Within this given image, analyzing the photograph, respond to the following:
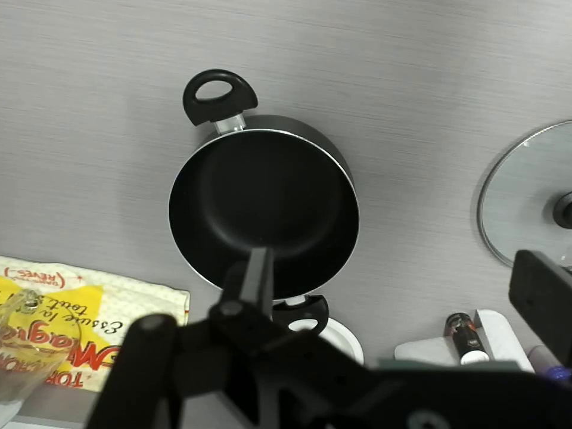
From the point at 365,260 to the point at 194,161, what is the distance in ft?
1.009

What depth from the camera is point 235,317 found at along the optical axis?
11.2cm

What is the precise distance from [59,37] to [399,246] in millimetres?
553

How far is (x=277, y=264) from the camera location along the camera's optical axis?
0.685 m

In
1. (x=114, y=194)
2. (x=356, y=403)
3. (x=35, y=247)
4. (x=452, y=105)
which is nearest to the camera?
(x=356, y=403)

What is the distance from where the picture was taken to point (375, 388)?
0.081 metres

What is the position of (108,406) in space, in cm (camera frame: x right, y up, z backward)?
(-3.3, -3.6, -8.5)

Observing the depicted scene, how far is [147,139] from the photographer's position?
24.91 inches

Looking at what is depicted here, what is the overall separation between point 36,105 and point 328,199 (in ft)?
1.399

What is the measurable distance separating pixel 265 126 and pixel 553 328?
0.411 meters

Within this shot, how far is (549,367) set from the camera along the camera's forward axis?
0.709 metres

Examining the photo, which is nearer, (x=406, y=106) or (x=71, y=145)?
(x=406, y=106)

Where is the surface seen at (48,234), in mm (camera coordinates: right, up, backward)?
(-380, -32, -725)

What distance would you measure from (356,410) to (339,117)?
21.59 inches

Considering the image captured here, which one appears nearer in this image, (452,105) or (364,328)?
(452,105)

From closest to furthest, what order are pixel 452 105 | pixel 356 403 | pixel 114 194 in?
pixel 356 403 → pixel 452 105 → pixel 114 194

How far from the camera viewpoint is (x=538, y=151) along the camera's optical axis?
59.1cm

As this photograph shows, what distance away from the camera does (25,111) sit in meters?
0.630

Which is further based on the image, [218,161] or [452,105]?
[218,161]

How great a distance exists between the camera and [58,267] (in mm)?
750

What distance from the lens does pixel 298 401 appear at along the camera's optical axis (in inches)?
3.72

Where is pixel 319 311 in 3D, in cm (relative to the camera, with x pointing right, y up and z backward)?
(4.9, -14.1, -63.2)

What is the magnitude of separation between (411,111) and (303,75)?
6.00 inches
